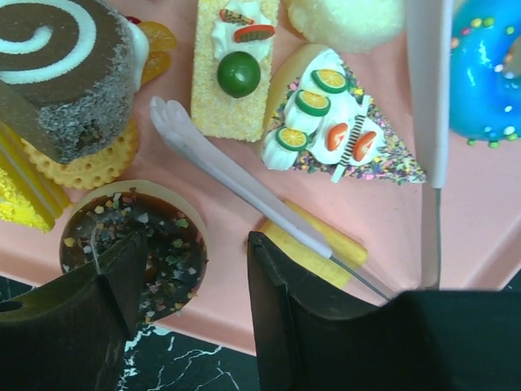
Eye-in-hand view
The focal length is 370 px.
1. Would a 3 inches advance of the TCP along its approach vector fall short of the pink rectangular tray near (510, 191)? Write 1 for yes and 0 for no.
0
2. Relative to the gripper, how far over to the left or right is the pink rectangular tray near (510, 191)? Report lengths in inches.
right: 6.3
